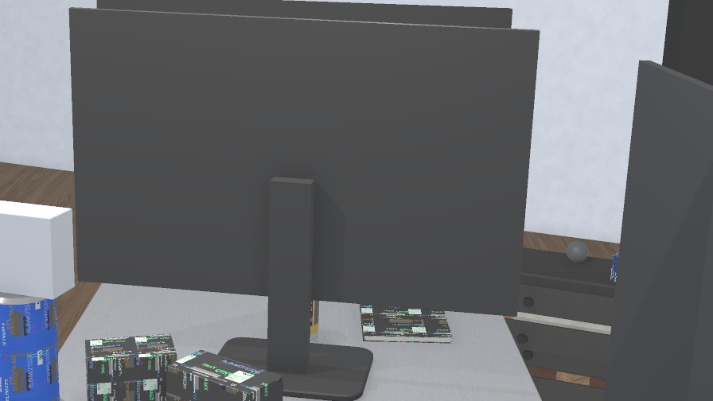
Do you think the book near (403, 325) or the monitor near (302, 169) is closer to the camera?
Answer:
The monitor is closer.
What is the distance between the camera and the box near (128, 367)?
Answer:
It's 1.30 meters away.
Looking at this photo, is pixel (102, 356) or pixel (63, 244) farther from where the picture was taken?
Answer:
Pixel (102, 356) is the farther one.
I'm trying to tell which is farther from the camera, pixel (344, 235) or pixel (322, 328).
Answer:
Pixel (322, 328), it's more distant.
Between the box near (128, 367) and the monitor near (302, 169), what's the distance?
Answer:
Roughly 0.34 meters in a straight line.
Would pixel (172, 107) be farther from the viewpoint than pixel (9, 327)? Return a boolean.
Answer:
true
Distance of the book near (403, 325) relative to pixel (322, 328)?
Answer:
Looks like 0.13 meters.
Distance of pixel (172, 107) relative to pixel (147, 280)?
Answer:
Estimated: 0.25 meters.
